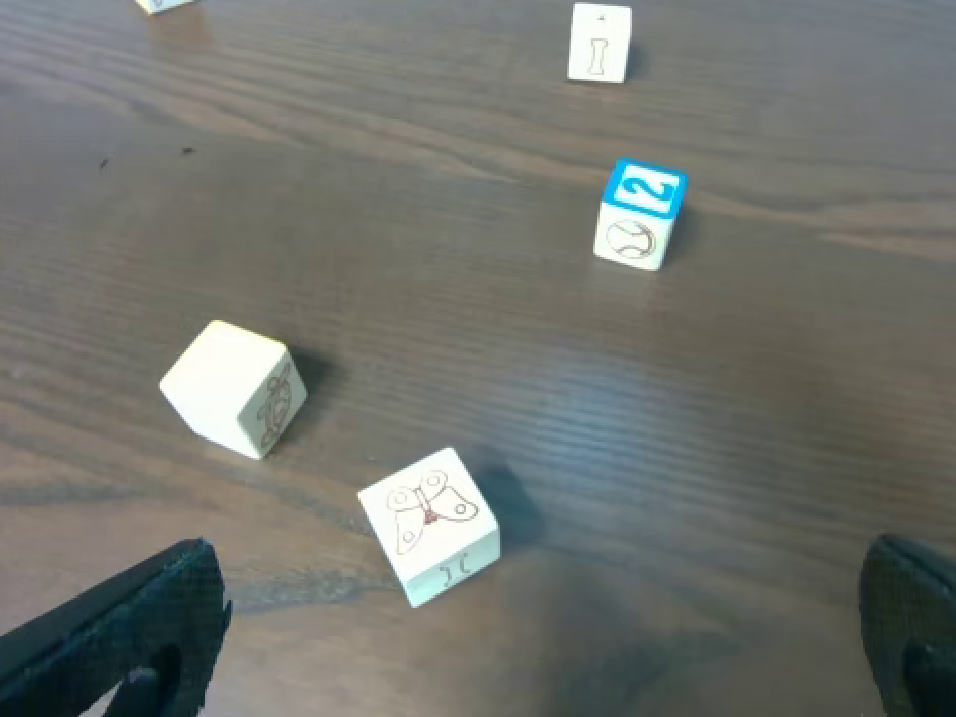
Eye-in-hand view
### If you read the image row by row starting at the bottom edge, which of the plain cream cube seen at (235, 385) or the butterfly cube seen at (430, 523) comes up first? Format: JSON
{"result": "the butterfly cube"}

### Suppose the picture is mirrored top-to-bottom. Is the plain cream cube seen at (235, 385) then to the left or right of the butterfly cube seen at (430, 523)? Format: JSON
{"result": "left"}

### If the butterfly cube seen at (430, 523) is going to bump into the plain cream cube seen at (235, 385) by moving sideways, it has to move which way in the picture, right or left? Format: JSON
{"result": "left"}

